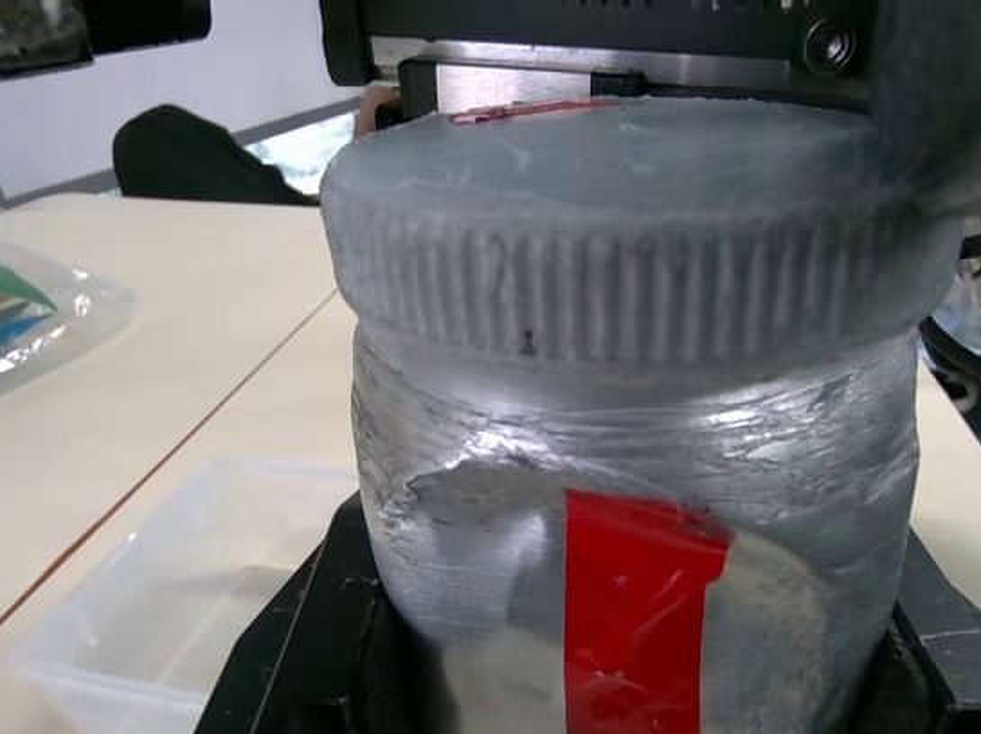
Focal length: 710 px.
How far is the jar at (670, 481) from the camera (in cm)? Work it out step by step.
True span ≈ 4.8 cm
Opposite edges: (360, 481), (913, 481)
Apparent span = 913 − 360 = 553 px
Distance from the camera = focal length × true span / apparent span = 710 × 4.8 / 553 = 6.2 cm
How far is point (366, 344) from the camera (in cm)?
6.1
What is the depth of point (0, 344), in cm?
38.4
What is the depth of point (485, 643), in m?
0.061
